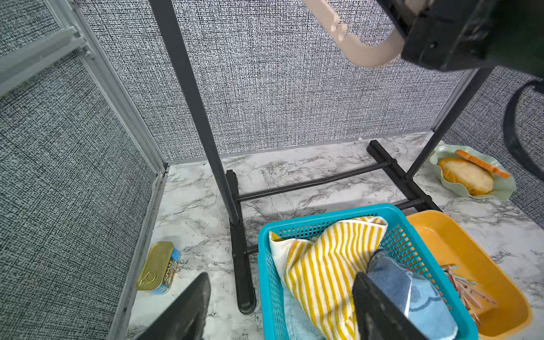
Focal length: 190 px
Tell me the distance from the camera to the Spam can located at (159, 268). Give it in centimeters. -> The Spam can located at (159, 268) is at a depth of 41.2 centimeters.
What distance separates the spot at (204, 140) from the camera (centimeters)? -> The estimated depth of the spot at (204, 140) from the camera is 29.3 centimeters.
So how far away from us is the spot at (200, 279) in this picture (centimeters)? -> Seen from the camera, the spot at (200, 279) lies at a depth of 8.4 centimeters.
